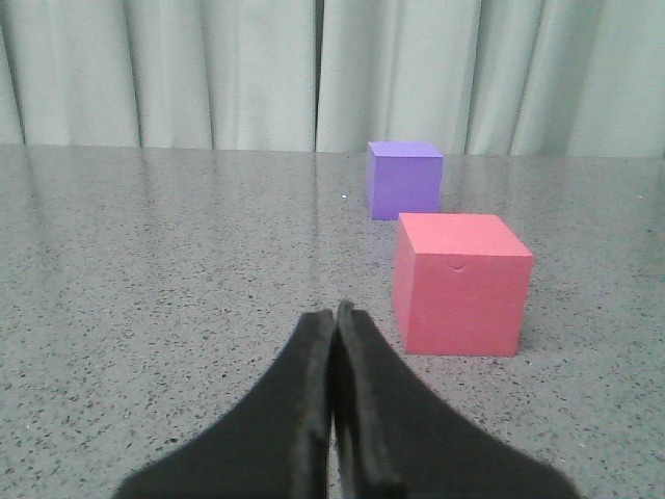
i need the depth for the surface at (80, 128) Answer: roughly 27.2 in
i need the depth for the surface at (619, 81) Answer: roughly 27.6 in
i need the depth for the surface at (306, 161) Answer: roughly 26.1 in
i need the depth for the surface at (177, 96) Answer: roughly 26.7 in
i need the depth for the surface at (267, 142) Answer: roughly 28.1 in
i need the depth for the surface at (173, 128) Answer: roughly 27.4 in
